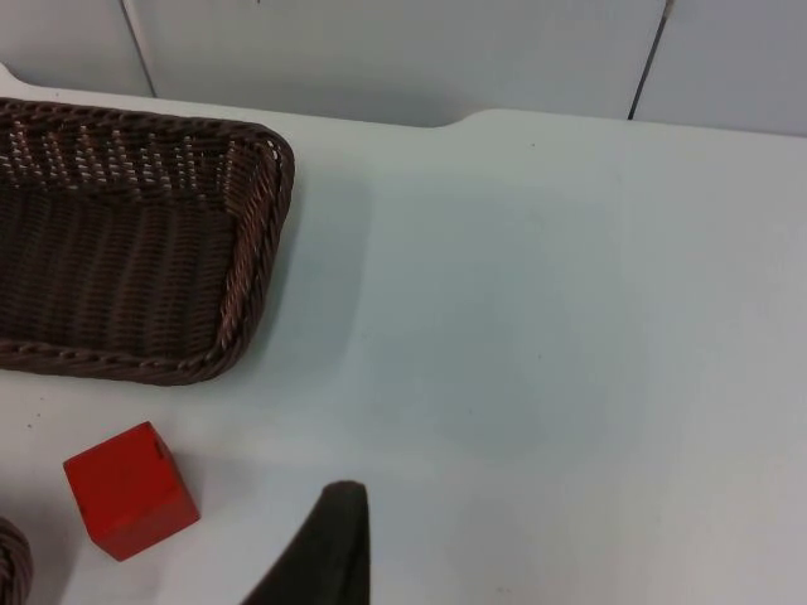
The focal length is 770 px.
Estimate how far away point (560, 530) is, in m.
0.444
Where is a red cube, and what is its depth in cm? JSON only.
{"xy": [130, 492], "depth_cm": 40.8}
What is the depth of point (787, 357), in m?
0.502
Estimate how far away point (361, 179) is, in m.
0.583
